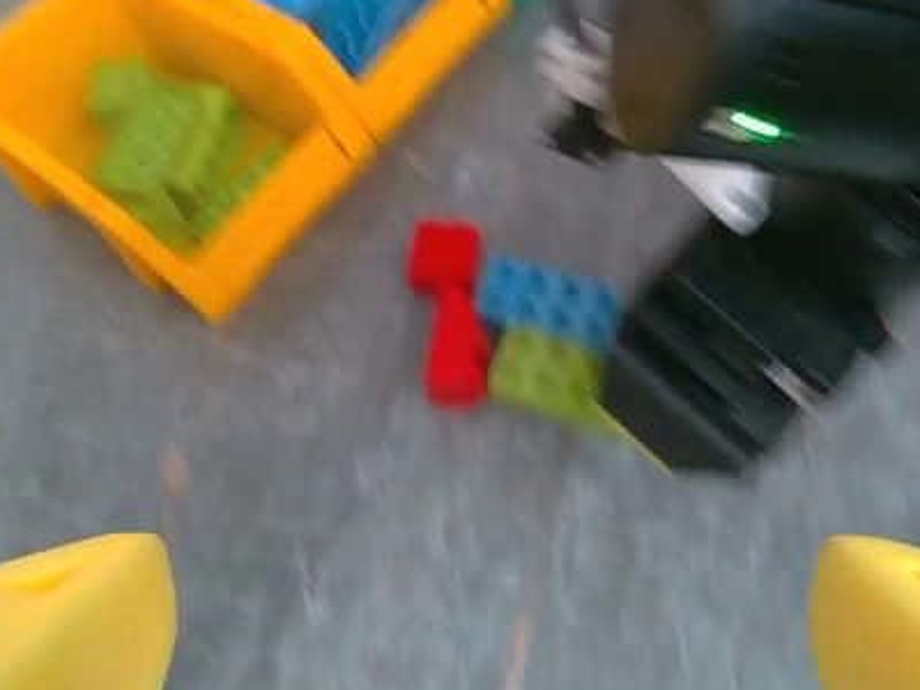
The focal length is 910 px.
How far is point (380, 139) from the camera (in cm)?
46.2
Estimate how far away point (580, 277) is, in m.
0.444
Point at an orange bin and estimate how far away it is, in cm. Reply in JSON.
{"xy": [14, 88], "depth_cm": 46.1}
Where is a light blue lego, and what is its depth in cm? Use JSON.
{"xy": [571, 307], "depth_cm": 41.3}
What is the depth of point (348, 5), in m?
0.499
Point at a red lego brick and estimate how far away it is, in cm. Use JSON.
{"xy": [449, 244], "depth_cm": 43.4}
